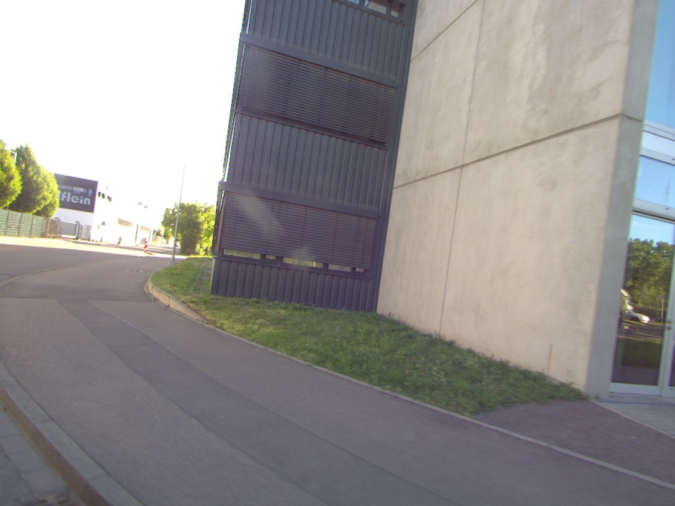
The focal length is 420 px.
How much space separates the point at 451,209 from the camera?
28.4 feet

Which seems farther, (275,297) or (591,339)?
(275,297)

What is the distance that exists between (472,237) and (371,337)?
2.64m

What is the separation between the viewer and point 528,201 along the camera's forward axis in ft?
21.4

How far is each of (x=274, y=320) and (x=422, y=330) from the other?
329cm

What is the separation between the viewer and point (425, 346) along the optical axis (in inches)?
277

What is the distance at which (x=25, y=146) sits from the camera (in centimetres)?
3959

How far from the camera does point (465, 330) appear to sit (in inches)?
298

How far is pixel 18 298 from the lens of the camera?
8.38 metres

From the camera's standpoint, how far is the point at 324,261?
438 inches

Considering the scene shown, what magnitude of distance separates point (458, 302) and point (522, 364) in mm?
2005

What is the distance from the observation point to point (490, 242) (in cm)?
726

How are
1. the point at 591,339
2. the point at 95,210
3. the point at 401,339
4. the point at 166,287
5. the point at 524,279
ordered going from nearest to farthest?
the point at 591,339 → the point at 524,279 → the point at 401,339 → the point at 166,287 → the point at 95,210

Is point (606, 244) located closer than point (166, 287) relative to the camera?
Yes

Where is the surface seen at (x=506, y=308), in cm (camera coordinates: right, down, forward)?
(273, 86, 664)

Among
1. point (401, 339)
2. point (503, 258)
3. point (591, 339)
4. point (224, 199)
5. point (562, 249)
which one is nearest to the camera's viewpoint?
point (591, 339)

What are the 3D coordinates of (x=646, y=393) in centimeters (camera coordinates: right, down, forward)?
(429, 188, 561)

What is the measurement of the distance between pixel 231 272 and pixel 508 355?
6828 millimetres

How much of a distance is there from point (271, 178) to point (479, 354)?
661 centimetres

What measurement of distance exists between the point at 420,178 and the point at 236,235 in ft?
15.6

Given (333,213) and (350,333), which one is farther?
(333,213)

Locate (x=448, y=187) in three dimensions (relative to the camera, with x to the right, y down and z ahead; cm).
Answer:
(237, -134, 883)

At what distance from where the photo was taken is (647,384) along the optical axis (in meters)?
6.64
